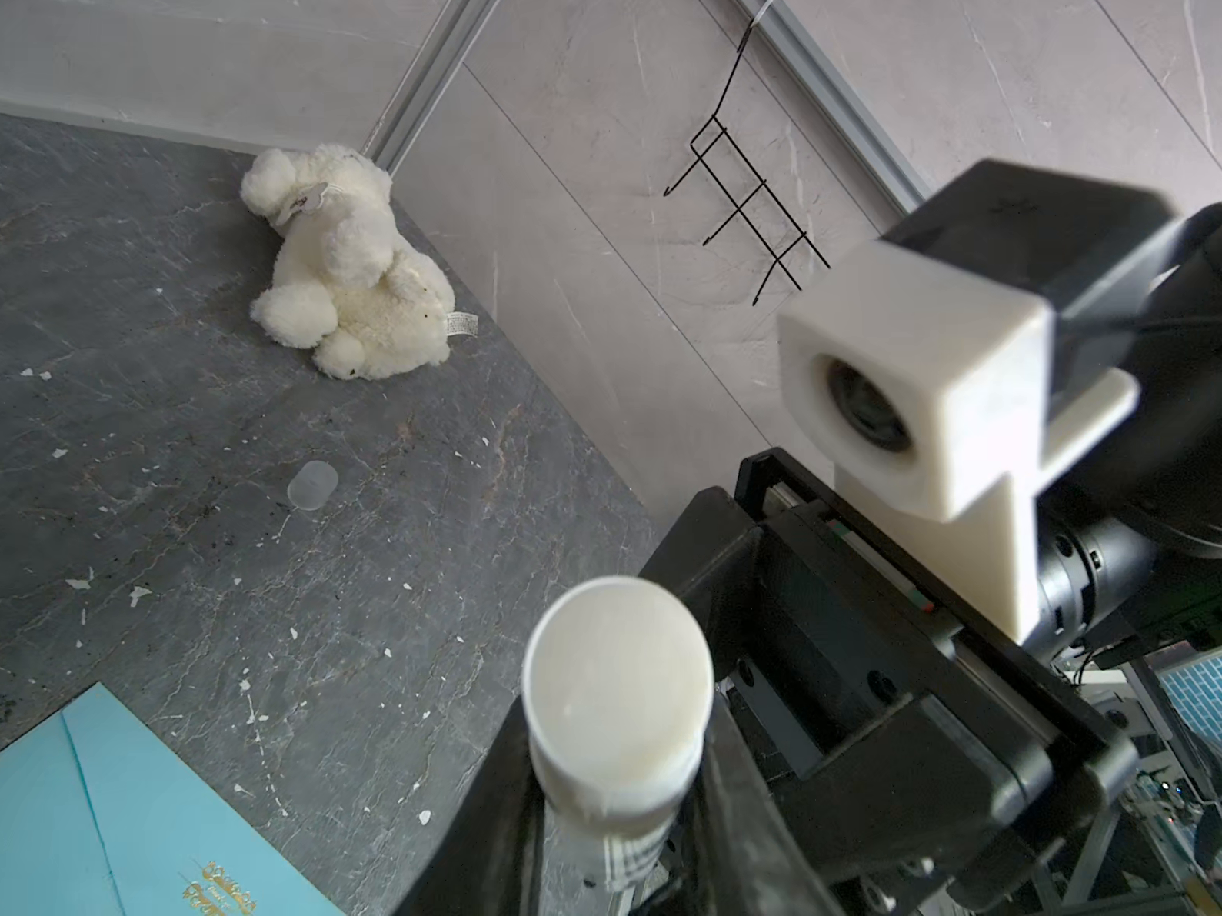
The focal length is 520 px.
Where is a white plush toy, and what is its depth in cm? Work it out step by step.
Position in the image: (360, 298)
Opposite edges: (338, 146), (358, 376)
Size in the image = √((358 − 338)² + (376 − 146)²) = 231 px
Physical size ≈ 20.8 cm
Depth = focal length × physical size ÷ size in the image = 520 × 20.8 ÷ 231 = 46.8 cm
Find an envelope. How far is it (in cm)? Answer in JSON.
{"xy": [83, 824], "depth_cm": 22.4}
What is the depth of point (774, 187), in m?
0.624
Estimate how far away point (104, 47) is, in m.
0.423
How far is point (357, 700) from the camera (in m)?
0.329
